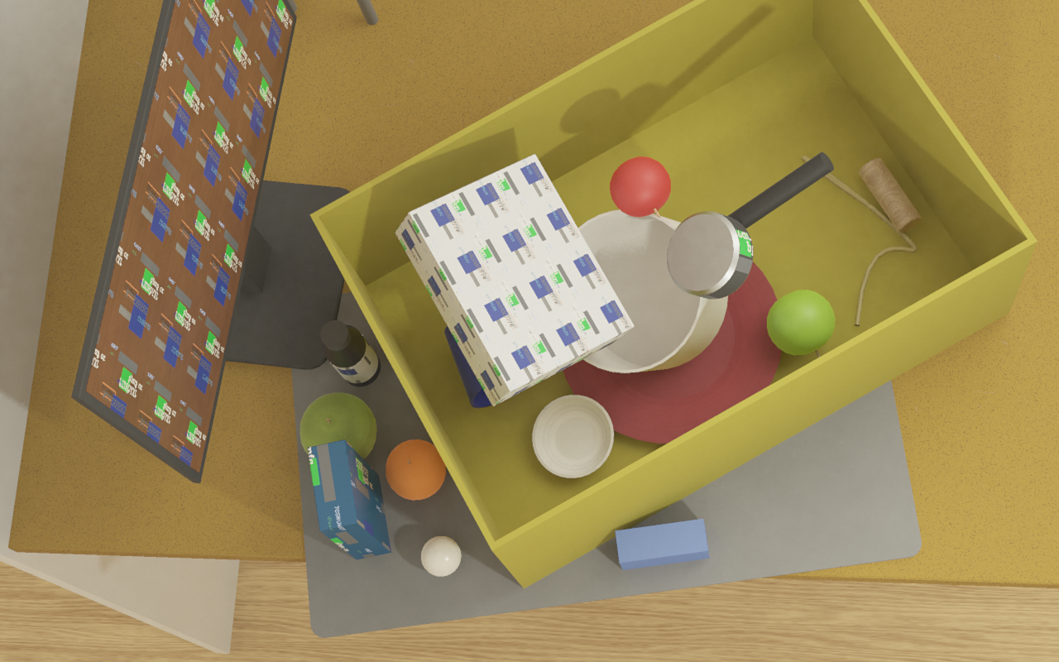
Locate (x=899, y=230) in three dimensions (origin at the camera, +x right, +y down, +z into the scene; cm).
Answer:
(40.3, -10.9, 191.1)

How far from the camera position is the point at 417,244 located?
1.760 meters

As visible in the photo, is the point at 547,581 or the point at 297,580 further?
the point at 297,580

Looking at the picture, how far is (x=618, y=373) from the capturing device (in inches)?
75.66

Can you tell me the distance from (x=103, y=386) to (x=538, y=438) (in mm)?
516

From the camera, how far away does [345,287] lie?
6.585 ft

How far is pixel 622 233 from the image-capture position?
1.919 meters

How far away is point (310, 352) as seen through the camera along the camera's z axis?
6.479 ft

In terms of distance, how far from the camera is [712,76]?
1.977 m

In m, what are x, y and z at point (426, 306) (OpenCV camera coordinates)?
(-0.116, -0.028, 1.980)

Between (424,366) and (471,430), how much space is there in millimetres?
93

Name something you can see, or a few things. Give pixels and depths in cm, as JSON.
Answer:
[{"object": "bowl", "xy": [572, 436], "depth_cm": 190.2}]

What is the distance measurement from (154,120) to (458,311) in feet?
1.147

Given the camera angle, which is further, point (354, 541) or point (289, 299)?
point (289, 299)

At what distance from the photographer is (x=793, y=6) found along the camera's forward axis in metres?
1.924

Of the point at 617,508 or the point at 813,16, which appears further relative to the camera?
the point at 813,16

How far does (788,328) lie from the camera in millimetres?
1838

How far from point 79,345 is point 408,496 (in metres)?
0.449
